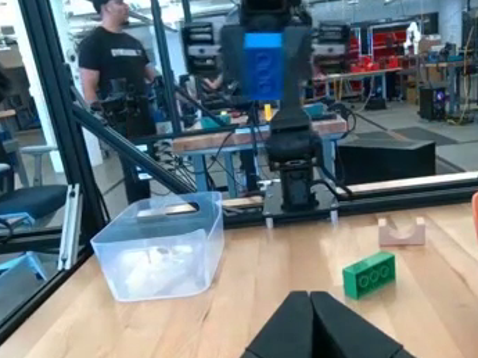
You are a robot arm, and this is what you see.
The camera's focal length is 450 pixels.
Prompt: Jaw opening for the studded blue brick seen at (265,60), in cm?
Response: Around 4.3 cm.

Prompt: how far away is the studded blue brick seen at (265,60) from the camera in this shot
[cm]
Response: Around 46.1 cm.

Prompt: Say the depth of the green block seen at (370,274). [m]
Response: Around 0.487 m.

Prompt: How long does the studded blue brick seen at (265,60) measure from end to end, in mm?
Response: Around 67 mm.

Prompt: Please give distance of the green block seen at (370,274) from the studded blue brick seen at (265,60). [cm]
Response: Around 25.3 cm.

